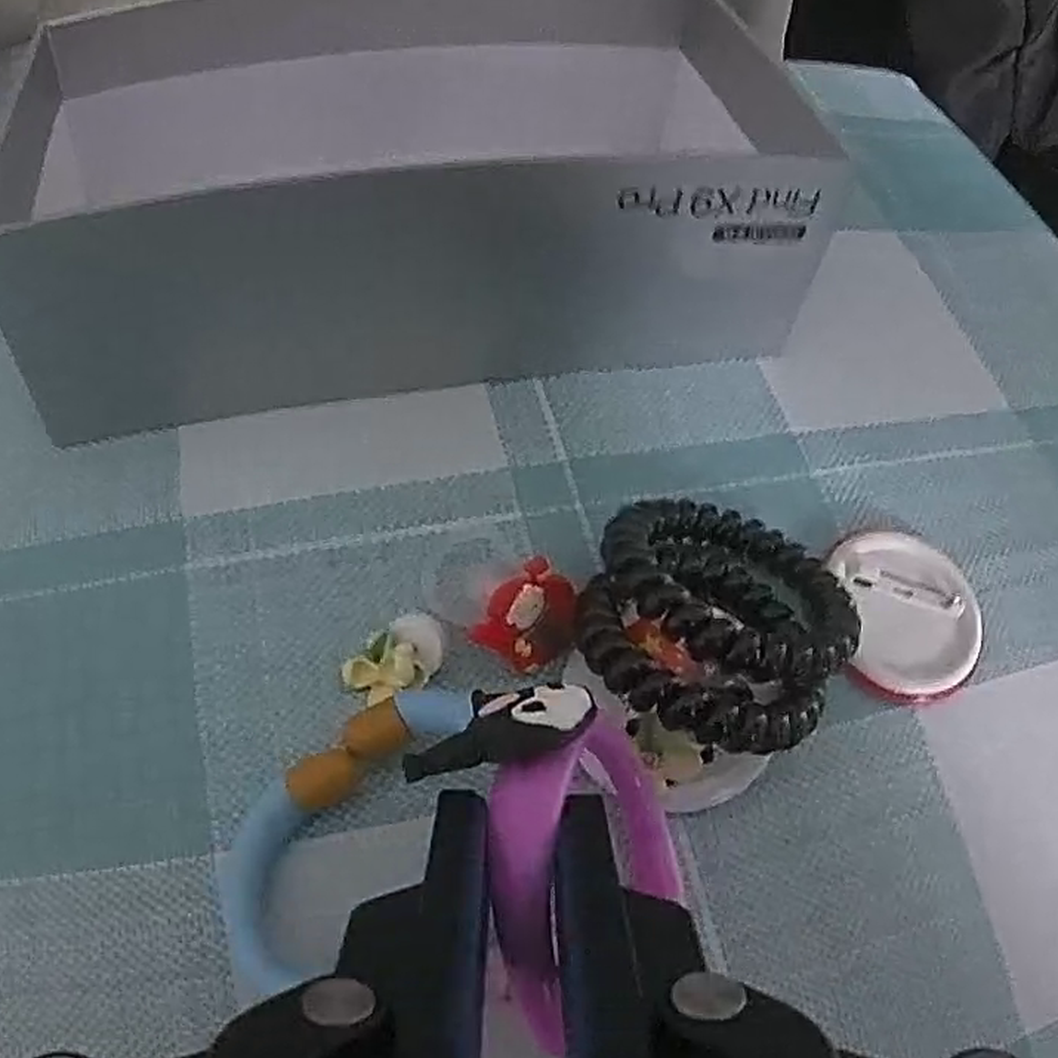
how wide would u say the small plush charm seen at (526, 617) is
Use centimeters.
Around 1.8 cm.
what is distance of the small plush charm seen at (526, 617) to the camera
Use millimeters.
Around 158 mm.
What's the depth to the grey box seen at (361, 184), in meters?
Around 0.148 m.
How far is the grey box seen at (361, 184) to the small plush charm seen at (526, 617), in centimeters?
Around 8.3 cm.
